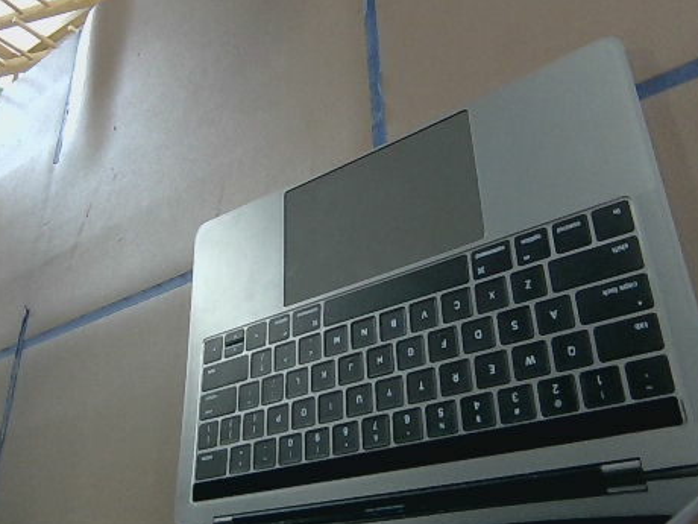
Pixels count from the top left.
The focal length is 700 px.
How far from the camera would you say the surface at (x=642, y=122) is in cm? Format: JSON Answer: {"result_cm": 33.8}
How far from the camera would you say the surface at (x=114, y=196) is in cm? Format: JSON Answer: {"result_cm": 62.9}
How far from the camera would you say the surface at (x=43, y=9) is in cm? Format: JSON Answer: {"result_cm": 106.8}
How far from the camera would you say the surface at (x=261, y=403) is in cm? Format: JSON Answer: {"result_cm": 41.3}
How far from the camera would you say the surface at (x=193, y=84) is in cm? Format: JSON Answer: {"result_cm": 61.8}
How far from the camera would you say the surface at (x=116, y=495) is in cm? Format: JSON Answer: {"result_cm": 47.4}
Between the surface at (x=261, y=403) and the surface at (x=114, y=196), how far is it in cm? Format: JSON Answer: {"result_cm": 30.5}
